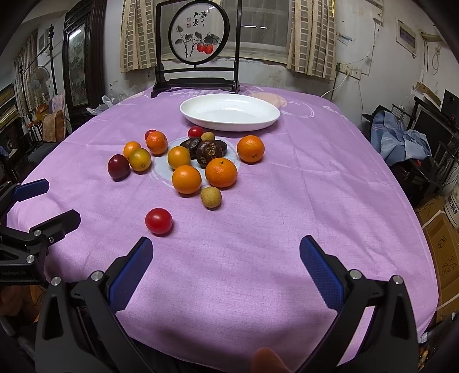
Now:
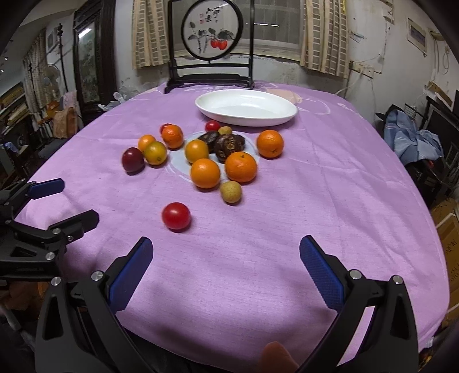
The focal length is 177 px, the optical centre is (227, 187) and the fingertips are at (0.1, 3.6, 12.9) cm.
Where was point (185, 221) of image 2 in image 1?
[167, 226]
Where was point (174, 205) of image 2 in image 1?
[157, 211]
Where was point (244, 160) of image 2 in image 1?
[223, 166]
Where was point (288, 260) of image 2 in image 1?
[265, 262]
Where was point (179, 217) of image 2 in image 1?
[161, 222]
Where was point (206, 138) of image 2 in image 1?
[188, 144]
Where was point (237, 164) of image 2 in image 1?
[217, 170]
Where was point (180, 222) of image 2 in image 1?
[162, 227]
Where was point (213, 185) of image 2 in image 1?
[194, 190]
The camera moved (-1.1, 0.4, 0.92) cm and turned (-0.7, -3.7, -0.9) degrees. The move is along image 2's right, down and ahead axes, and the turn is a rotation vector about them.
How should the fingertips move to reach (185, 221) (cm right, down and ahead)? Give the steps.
Match in image 1: (167, 226)
Lens distortion: small
Corrected for the turn = (167, 226) rotated by (0.7, 3.7, 0.9) degrees = (179, 222)
Disparity in x = 179 - 185 = -6 px, too small to triangulate
Estimated depth ~ 17.2 cm
Right of the camera ~ -4.2 cm
Down from the camera ~ 3.4 cm
From the fingertips = (right, down, depth) - fingertips = (-4.2, 3.4, 17.2) - (0.1, 3.6, 12.9) = (-4.3, -0.2, 4.3) cm
Is that point where the fingertips would close? no
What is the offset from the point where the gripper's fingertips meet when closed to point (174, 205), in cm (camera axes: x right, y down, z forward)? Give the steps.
Match in image 1: (157, 211)
Lens distortion: small
Corrected for the turn = (157, 211) rotated by (0.7, 3.7, 0.9) degrees = (170, 207)
Disparity in x = 170 - 174 = -4 px, too small to triangulate
Estimated depth ~ 17.5 cm
Right of the camera ~ -5.4 cm
Down from the camera ~ 1.8 cm
From the fingertips = (right, down, depth) - fingertips = (-5.4, 1.8, 17.5) - (0.1, 3.6, 12.9) = (-5.5, -1.8, 4.6) cm
Is that point where the fingertips would close? no
